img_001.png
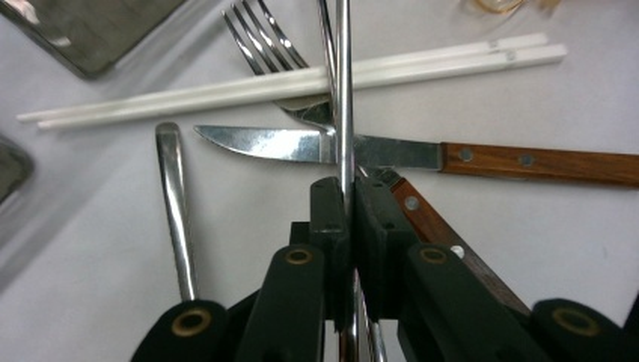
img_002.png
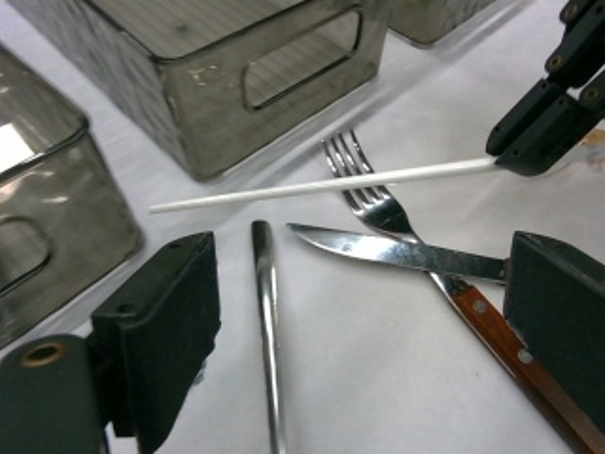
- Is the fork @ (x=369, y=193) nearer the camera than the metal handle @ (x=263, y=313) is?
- No.
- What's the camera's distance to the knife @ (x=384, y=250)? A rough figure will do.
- 0.20 metres.
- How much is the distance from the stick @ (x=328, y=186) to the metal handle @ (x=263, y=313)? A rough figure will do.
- 0.07 metres.
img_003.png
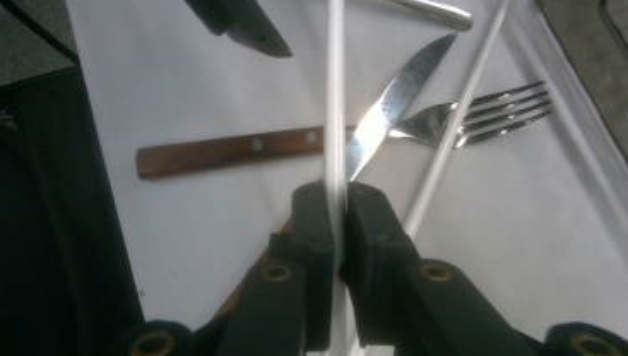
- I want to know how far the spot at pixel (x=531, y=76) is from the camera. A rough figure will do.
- 0.20 metres.
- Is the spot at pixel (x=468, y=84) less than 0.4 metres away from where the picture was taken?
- Yes.
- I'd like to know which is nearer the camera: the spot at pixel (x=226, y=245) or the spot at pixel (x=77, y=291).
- The spot at pixel (x=226, y=245).
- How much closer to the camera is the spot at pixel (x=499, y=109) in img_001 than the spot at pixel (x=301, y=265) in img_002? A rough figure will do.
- 0.04 metres.
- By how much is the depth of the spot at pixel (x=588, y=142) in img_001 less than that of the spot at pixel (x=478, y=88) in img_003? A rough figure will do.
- 0.04 metres.
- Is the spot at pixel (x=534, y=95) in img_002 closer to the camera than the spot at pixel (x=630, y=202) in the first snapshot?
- No.
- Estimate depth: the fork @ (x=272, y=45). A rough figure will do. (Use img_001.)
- 0.15 metres.
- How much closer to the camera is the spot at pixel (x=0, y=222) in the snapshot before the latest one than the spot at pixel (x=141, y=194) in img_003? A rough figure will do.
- 0.05 metres.
